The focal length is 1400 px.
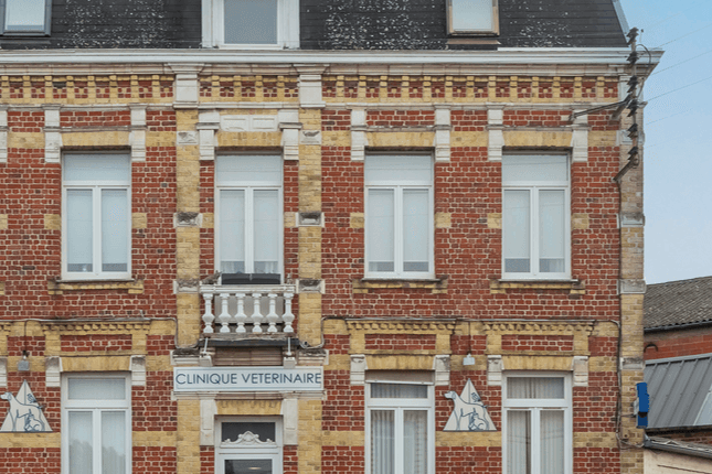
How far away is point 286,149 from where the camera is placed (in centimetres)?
2104

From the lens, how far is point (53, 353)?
20.6 metres

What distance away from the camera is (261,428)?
826 inches

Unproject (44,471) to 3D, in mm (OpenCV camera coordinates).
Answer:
(-4623, 3493, 20511)

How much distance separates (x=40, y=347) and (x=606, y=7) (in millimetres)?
10288

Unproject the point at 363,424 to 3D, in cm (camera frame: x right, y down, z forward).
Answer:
(11, 282, 2101)

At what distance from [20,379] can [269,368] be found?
148 inches

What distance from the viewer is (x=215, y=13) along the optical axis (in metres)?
21.4

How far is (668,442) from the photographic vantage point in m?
22.1

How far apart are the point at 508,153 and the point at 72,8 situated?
7.16 metres

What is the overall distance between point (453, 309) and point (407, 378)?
4.12 feet

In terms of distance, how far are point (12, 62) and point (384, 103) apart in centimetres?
565

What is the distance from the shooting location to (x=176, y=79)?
20972mm

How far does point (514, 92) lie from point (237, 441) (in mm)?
6756

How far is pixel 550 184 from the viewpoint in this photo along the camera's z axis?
21672mm

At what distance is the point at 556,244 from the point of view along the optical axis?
21.7 metres

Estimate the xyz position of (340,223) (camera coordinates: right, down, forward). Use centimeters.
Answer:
(-23, -21, 2110)

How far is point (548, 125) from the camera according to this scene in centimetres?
2154
